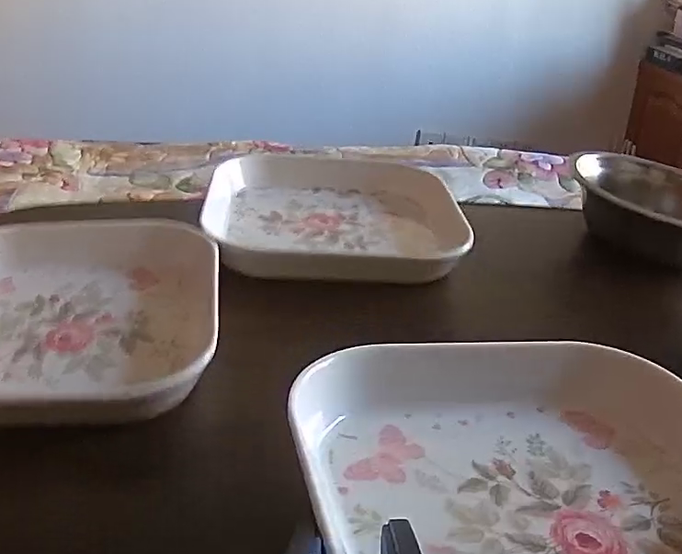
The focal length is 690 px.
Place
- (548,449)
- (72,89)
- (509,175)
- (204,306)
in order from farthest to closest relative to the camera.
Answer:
(72,89) > (509,175) > (204,306) > (548,449)

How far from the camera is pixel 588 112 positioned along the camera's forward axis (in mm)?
2235

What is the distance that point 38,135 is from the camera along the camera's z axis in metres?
1.994

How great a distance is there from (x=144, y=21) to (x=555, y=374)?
198.4cm

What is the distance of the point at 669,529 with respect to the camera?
0.171 m

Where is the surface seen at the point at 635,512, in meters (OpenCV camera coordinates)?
(0.086, 0.066, 0.177)

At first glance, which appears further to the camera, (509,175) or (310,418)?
(509,175)

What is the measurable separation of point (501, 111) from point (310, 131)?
0.634m

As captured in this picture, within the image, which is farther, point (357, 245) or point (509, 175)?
point (509, 175)

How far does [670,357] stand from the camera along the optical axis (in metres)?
0.323

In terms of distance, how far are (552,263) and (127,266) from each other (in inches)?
9.71

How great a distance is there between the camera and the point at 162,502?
0.214 metres

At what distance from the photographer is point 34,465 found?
0.731 ft

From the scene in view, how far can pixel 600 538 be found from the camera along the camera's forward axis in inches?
6.60

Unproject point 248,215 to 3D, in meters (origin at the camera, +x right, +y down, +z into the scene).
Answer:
(-0.056, -0.038, 0.418)

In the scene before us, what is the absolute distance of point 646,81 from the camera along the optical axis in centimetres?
213.7

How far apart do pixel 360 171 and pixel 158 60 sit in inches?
67.28

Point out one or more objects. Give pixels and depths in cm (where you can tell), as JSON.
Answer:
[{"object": "dark table", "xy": [59, 504], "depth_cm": 20.7}, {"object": "floral plate", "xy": [536, 477], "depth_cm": 18.8}, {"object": "smaller bowl", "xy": [650, 202]}]
